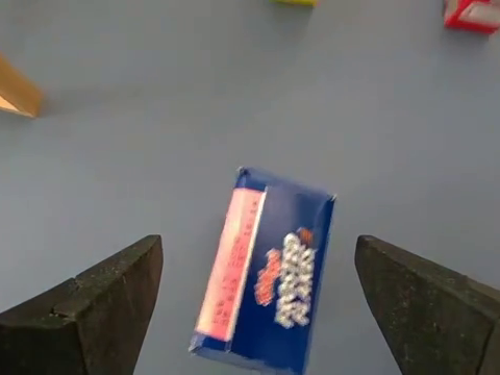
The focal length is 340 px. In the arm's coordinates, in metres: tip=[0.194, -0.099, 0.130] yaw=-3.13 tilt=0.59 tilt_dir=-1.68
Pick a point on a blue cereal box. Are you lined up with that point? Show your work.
Blue cereal box: at (266, 265)
Where the gripper would land: (253, 252)
Offset right in the picture: about 0.005 m
Offset up in the picture: about -0.005 m
Picture right, in the arm's axes = (cos(yaw), sin(yaw)) = (cos(-3.13), sin(-3.13)) = (-1.000, -0.012)
Picture up, in the arm's axes = (-sin(yaw), cos(yaw)) = (0.012, -1.000)
Move = offset right * picture right + offset up * picture up = 0.005 * (-1.000, -0.012) + (-0.005) * (0.012, -1.000) = (-0.005, 0.005) m
Target = tip + move = (0.194, -0.099) + (-0.005, 0.005) = (0.189, -0.094) m
Length of the move = sqrt((-0.005)^2 + 0.005^2) = 0.007 m
Lined up (within 0.02 m)? 0.007 < 0.02, so yes
